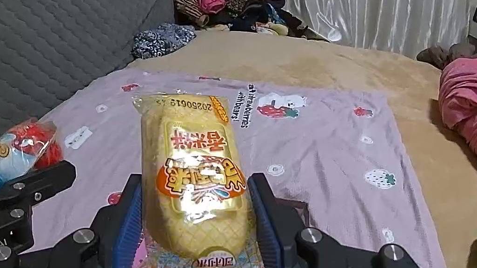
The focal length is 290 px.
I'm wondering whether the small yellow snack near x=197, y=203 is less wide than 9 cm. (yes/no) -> Yes.
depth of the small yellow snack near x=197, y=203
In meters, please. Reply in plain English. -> The camera sees the small yellow snack near x=197, y=203 at a depth of 0.099 m.
